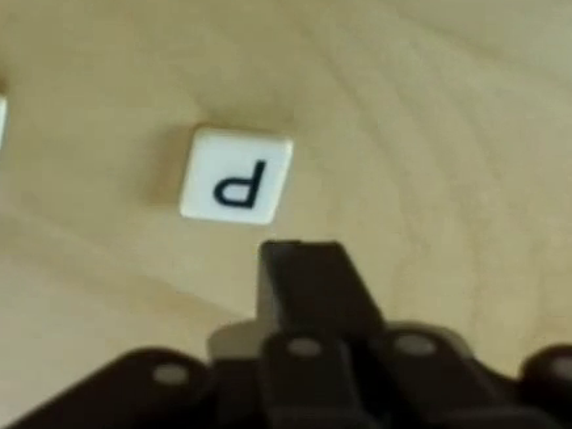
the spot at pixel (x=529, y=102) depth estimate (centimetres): 19.3
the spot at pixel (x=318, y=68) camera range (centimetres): 18.0
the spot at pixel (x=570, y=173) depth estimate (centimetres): 20.4
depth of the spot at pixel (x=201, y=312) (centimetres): 20.9
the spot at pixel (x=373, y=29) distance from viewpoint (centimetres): 17.8
